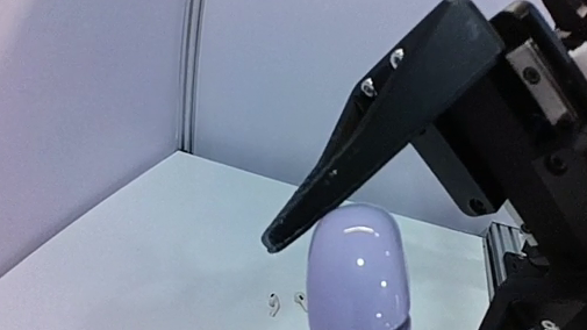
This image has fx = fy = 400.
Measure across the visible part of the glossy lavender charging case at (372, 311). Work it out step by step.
Actual span ≈ 2.0 cm
Endpoints: (307, 313), (410, 310)
Span in the image = √((410 − 307)² + (313 − 310)²) = 103 px
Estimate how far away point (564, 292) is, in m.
0.121
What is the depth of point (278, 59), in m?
0.791
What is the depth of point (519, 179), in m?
0.131
